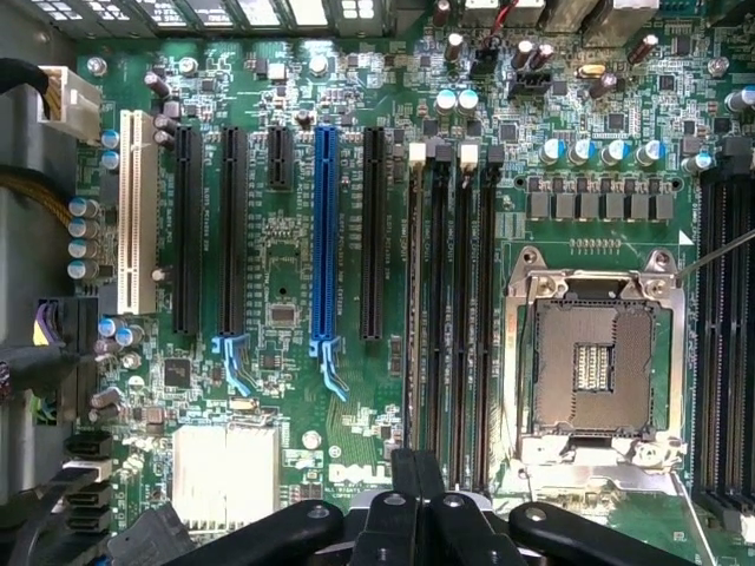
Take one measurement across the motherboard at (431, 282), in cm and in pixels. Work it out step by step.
Real span ≈ 28.8 cm
Endpoints: (77, 282), (737, 282)
Span in pixels = 737 - 77 = 660 px
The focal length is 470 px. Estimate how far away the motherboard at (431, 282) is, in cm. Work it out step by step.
Depth = focal length · real span / span in pixels = 470 · 28.8 / 660 = 20.5 cm
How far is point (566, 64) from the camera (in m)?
0.199
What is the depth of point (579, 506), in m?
0.202
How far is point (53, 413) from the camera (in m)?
0.185
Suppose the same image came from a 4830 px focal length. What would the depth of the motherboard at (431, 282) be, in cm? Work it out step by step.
Depth = focal length · real span / span in pixels = 4830 · 28.8 / 660 = 210.8 cm
